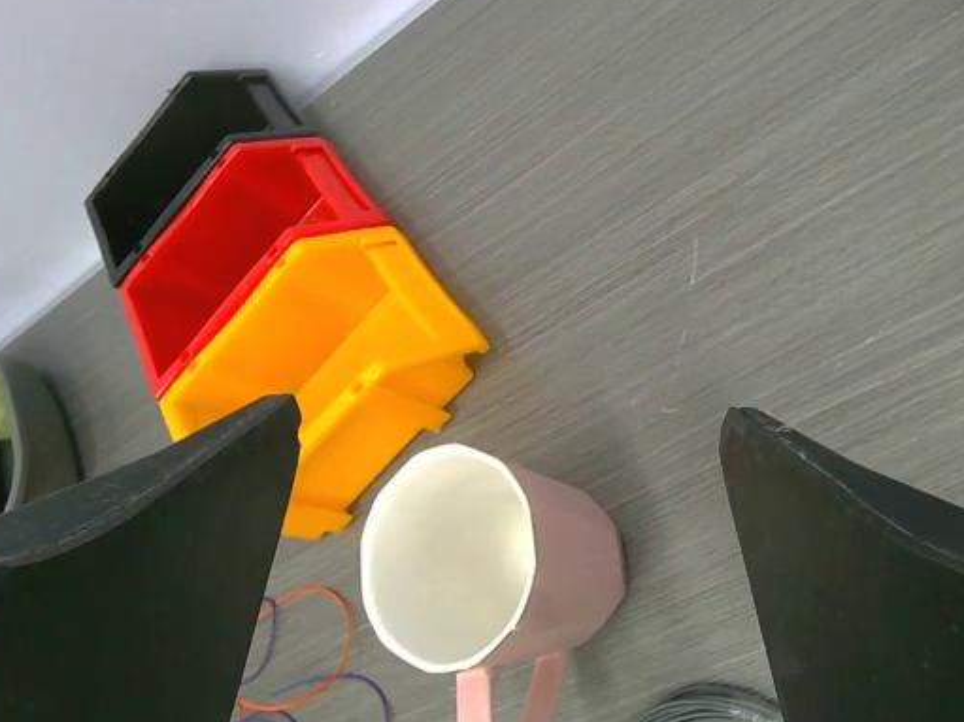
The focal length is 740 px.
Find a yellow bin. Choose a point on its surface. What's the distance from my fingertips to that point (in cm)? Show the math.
Where the fingertips would meet: pixel (505, 424), depth ≈ 14.9 cm
Yellow bin: pixel (351, 327), depth ≈ 49.7 cm
Ahead = object depth - fingertip depth = 49.7 - 14.9 = 34.8 cm
Right of the fingertips ≈ -11.0 cm
Down from the fingertips ≈ -2.3 cm
Distance = sqrt(ahead^2 + right^2 + down^2) = sqrt(34.8^2 + (-11.0)^2 + (-2.3)^2) = 36.6 cm
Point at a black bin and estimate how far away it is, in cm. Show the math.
Location: (149, 183)
Edges: (93, 229), (271, 78)
Span in the image = sqrt((271 - 93)^2 + (229 - 78)^2) = 233 px
Physical span ≈ 18.5 cm
Depth = focal length * physical span / span in the image = 740 * 18.5 / 233 = 58.8 cm
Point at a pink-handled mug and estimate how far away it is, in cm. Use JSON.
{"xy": [493, 570], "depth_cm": 33.8}
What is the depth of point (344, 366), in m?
0.494
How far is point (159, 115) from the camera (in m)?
0.582
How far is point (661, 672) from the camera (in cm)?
33.3
